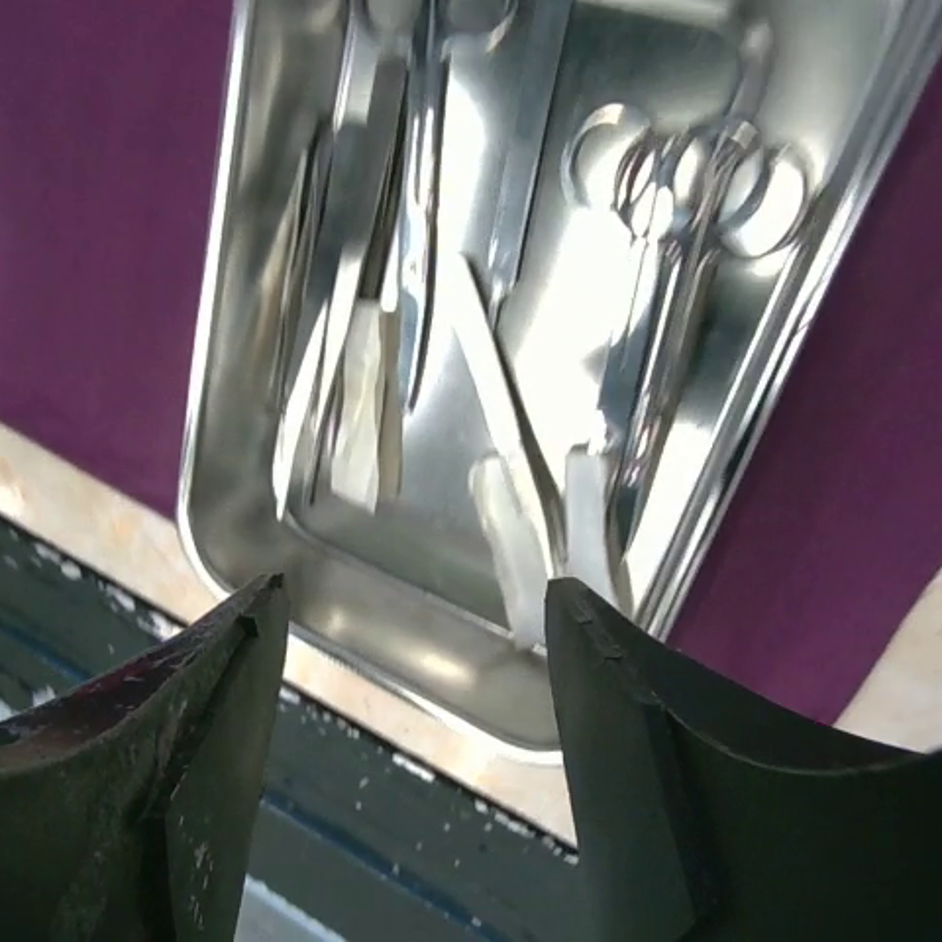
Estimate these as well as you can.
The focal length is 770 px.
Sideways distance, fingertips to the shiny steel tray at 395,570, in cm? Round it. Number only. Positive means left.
+1
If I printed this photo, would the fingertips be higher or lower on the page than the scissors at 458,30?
lower
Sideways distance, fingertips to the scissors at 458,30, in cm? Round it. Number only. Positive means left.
-1
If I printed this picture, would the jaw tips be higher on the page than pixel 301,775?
yes
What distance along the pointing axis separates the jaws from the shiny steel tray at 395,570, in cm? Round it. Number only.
7
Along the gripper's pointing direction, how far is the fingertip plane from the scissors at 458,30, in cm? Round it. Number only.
15
